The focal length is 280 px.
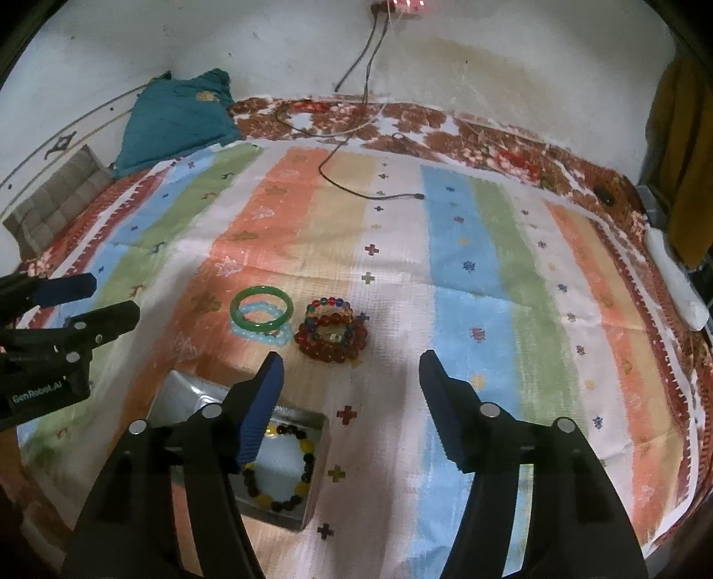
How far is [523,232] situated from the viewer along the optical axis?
18.11 inches

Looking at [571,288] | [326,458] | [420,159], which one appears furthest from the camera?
[420,159]

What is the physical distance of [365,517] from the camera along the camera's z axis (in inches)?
6.81

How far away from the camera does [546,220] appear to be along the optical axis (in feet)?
1.658

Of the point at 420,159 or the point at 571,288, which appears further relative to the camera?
the point at 420,159

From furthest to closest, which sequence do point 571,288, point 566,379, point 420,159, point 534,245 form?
1. point 420,159
2. point 534,245
3. point 571,288
4. point 566,379

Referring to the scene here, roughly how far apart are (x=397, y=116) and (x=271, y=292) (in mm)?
729

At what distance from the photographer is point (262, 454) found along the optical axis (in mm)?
205

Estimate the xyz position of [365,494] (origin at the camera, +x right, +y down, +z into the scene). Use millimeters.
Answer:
(8, 174, 188)

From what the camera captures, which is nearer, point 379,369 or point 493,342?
point 379,369

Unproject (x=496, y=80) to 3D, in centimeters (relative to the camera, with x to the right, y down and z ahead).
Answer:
(47.2, -70.9, 62.5)

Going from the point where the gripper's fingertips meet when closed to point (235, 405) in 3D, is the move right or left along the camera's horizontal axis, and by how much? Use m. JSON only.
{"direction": "left", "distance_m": 0.041}

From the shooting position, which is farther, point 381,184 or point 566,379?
point 381,184

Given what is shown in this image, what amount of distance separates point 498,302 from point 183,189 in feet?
2.059

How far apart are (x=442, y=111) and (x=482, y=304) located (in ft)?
2.474

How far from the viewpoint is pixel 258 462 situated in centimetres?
19.9

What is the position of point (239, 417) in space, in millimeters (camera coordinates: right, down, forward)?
(-36, 39, 74)

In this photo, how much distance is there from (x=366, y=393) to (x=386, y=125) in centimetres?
75.0

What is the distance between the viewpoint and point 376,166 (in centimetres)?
55.5

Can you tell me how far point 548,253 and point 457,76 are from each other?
0.685 m

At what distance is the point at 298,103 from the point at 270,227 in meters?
0.669

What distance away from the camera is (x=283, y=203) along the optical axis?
1.462 feet

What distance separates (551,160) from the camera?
66.7 cm

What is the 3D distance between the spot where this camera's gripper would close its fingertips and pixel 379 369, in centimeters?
15.1

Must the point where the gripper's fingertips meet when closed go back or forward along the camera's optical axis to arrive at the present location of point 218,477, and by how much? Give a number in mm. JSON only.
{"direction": "back", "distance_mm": 78}

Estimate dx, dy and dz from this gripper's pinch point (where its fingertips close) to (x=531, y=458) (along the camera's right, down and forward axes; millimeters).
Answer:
(52, 14, -71)

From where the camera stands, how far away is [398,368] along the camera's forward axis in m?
0.273
